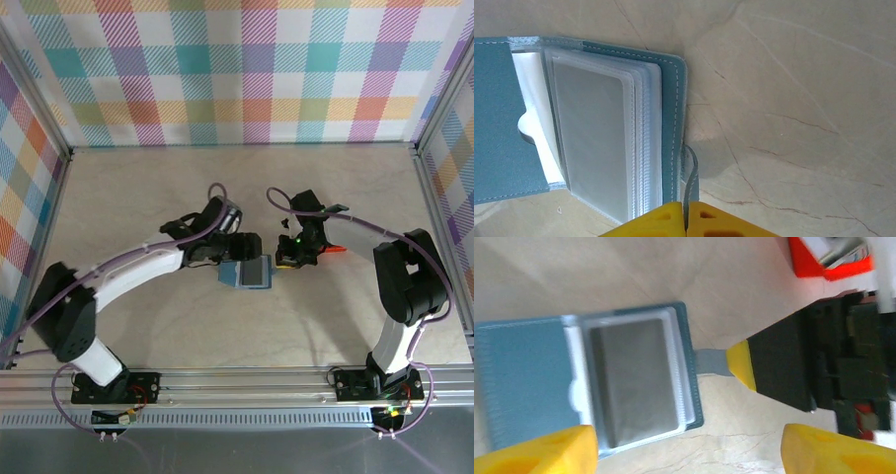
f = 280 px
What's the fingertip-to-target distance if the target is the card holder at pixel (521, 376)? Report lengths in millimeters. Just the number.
136
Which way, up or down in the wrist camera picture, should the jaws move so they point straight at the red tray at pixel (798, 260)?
up
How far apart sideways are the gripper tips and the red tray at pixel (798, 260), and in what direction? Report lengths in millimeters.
right 112
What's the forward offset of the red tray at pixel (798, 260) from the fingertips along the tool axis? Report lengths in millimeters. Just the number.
218
